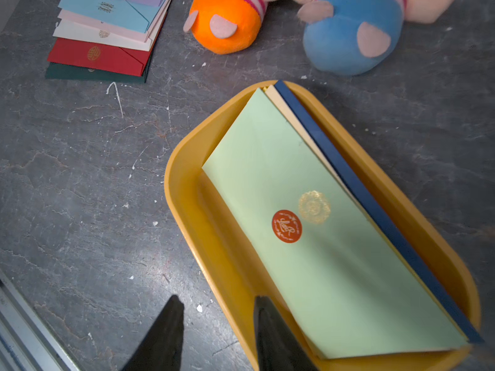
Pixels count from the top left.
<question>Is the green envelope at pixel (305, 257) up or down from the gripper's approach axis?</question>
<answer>down</answer>
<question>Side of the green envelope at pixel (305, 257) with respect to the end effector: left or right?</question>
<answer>right</answer>
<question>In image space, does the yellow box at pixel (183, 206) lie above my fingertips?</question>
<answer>yes</answer>
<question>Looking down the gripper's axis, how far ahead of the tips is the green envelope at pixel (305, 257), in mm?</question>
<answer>76</answer>
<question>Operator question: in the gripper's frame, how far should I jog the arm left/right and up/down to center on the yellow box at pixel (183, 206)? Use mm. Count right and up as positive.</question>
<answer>-41, -24</answer>
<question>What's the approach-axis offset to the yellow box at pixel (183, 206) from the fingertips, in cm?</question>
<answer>11.9</answer>
